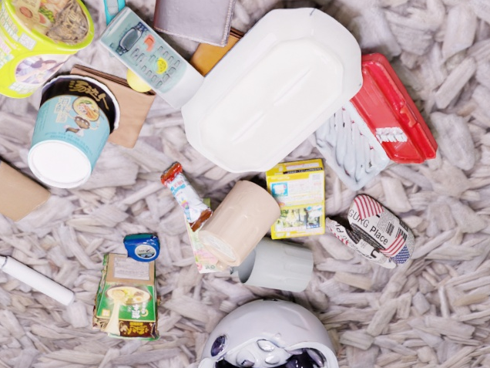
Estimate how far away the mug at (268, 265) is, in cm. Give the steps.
Endpoints: (233, 267), (311, 279)
True size ≈ 13.2 cm
Size in the image = √((311 − 233)² + (279 − 267)²) = 79 px
Focal length ≈ 710 px
Depth = focal length × true size / size in the image = 710 × 13.2 / 79 = 118.6 cm
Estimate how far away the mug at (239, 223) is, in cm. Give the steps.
Endpoints: (265, 188), (212, 253)
True size ≈ 12.7 cm
Size in the image = √((265 − 212)² + (253 − 188)²) = 84 px
Depth = focal length × true size / size in the image = 710 × 12.7 / 84 = 107.3 cm
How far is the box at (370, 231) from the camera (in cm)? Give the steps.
Endpoints: (347, 212), (409, 258)
True size ≈ 12.7 cm
Size in the image = √((409 − 347)² + (258 − 212)²) = 77 px
Depth = focal length × true size / size in the image = 710 × 12.7 / 77 = 117.1 cm
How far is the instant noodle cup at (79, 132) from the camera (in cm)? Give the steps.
Endpoints: (87, 76), (62, 188)
True size ≈ 14.8 cm
Size in the image = √((87 − 62)² + (188 − 76)²) = 115 px
Depth = focal length × true size / size in the image = 710 × 14.8 / 115 = 91.4 cm
